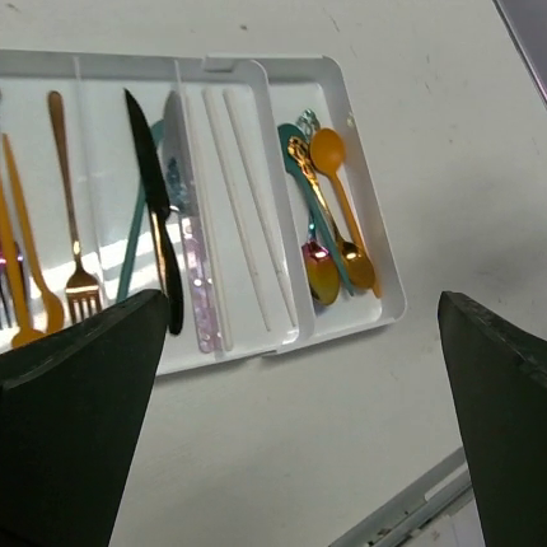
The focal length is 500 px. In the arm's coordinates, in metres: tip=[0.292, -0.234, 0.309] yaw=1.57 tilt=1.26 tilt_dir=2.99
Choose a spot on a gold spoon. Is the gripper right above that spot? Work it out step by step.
Gold spoon: pixel (326, 149)
Where the gripper would land: (155, 375)
Gap right in the image ~ 0.137 m
Gap up in the image ~ 0.225 m
Image right, in the arm's axes = (cos(yaw), sin(yaw)) = (cos(1.57), sin(1.57)) = (0.001, 1.000)
Image up, in the arm's axes = (-sin(yaw), cos(yaw)) = (-1.000, 0.001)
Move = gap right * image right + gap up * image up = 0.137 * (0.001, 1.000) + 0.225 * (-1.000, 0.001) = (-0.225, 0.137) m
New position = tip + move = (0.292, -0.234) + (-0.225, 0.137) = (0.067, -0.097) m
Distance to move = sqrt((-0.225)**2 + 0.137**2) = 0.263 m
Lined up (within 0.02 m)? 0.263 >= 0.02, so no
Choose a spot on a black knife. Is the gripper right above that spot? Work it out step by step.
Black knife: pixel (157, 197)
Where the gripper would land: (155, 375)
Gap right in the image ~ -0.017 m
Gap up in the image ~ 0.146 m
Image right, in the arm's axes = (cos(yaw), sin(yaw)) = (cos(1.57), sin(1.57)) = (0.001, 1.000)
Image up, in the arm's axes = (-sin(yaw), cos(yaw)) = (-1.000, 0.001)
Move = gap right * image right + gap up * image up = -0.017 * (0.001, 1.000) + 0.146 * (-1.000, 0.001) = (-0.146, -0.017) m
New position = tip + move = (0.292, -0.234) + (-0.146, -0.017) = (0.146, -0.251) m
Distance to move = sqrt((-0.146)**2 + (-0.017)**2) = 0.147 m
Lined up (within 0.02 m)? 0.147 >= 0.02, so no
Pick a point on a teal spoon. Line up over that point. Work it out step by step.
Teal spoon: pixel (286, 130)
Where the gripper would land: (155, 375)
Gap right in the image ~ 0.094 m
Gap up in the image ~ 0.236 m
Image right, in the arm's axes = (cos(yaw), sin(yaw)) = (cos(1.57), sin(1.57)) = (0.001, 1.000)
Image up, in the arm's axes = (-sin(yaw), cos(yaw)) = (-1.000, 0.001)
Move = gap right * image right + gap up * image up = 0.094 * (0.001, 1.000) + 0.236 * (-1.000, 0.001) = (-0.236, 0.094) m
New position = tip + move = (0.292, -0.234) + (-0.236, 0.094) = (0.056, -0.140) m
Distance to move = sqrt((-0.236)**2 + 0.094**2) = 0.254 m
Lined up to begin with (within 0.02 m)? 0.254 >= 0.02, so no
